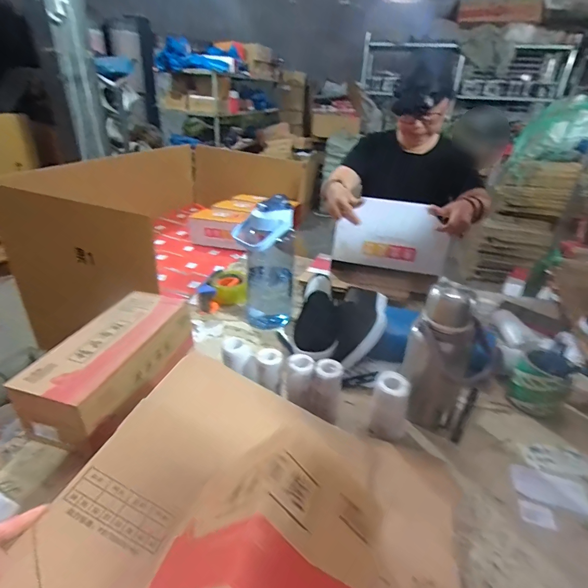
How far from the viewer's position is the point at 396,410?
572mm

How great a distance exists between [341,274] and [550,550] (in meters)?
0.74

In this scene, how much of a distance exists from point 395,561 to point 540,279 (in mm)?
1275

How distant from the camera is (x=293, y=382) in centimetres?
60.9

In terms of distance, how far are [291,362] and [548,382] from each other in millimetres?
442

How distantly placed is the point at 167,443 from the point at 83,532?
10.4 centimetres

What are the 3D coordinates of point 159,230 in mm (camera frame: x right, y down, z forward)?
(-584, -274, 1609)

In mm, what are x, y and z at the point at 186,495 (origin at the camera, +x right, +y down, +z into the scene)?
(-113, 210, 387)

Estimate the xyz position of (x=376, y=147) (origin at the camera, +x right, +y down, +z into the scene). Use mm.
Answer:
(323, -570, 1444)

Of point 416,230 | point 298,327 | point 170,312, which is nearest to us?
point 170,312

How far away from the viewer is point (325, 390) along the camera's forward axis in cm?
59.8

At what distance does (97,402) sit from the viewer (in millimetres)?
540

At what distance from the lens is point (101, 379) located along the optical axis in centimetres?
55.0

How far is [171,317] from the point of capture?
69.9 centimetres

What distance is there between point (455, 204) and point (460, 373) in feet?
1.95

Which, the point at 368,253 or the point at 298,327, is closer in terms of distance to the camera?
the point at 298,327

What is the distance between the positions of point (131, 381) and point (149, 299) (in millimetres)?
197

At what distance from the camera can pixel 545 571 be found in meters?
0.45

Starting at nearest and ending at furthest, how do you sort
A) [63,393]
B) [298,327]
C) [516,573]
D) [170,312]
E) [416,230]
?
[516,573]
[63,393]
[170,312]
[298,327]
[416,230]

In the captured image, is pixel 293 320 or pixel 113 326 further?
pixel 293 320

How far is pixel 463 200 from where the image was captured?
1014 mm

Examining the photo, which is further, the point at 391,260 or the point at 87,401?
the point at 391,260

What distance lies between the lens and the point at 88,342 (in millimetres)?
621
